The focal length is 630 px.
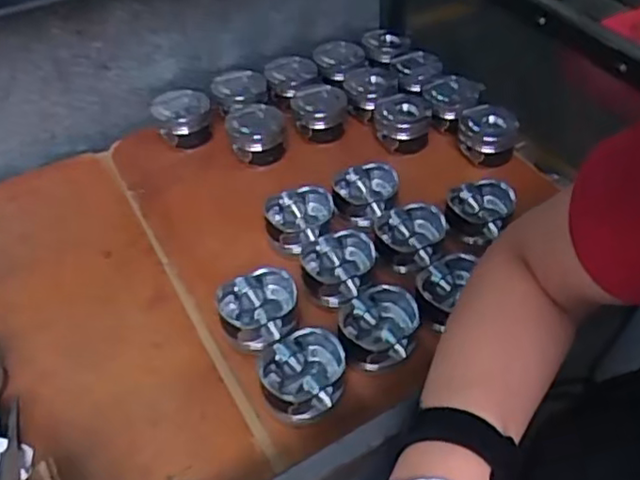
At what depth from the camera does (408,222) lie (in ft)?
2.518

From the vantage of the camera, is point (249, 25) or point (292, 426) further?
point (249, 25)

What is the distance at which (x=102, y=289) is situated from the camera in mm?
760

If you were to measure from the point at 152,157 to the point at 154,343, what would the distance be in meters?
0.318

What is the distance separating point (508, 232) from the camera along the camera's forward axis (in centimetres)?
41.8

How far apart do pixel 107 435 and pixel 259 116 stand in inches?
18.39

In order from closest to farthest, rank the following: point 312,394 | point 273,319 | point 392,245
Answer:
point 312,394
point 273,319
point 392,245

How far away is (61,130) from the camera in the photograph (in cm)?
91.1

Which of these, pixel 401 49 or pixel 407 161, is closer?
pixel 407 161

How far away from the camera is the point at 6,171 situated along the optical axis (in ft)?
2.997

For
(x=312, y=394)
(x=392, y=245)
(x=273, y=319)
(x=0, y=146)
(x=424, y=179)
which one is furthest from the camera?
(x=424, y=179)

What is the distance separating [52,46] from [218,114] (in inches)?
9.22

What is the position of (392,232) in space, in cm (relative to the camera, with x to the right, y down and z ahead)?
(8.8, -0.9, 77.0)

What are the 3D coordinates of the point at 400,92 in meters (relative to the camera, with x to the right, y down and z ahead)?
(0.120, -0.219, 0.938)

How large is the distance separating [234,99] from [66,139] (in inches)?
9.54

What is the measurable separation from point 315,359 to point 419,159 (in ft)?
1.346

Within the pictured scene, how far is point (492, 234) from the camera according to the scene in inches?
30.11

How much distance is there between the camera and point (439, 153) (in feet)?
3.144

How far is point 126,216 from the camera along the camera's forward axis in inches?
32.58

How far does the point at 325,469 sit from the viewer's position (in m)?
0.386

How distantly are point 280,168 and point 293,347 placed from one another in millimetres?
358

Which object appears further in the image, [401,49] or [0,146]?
[401,49]

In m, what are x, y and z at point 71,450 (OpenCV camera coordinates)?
(-0.237, 0.201, 0.622)
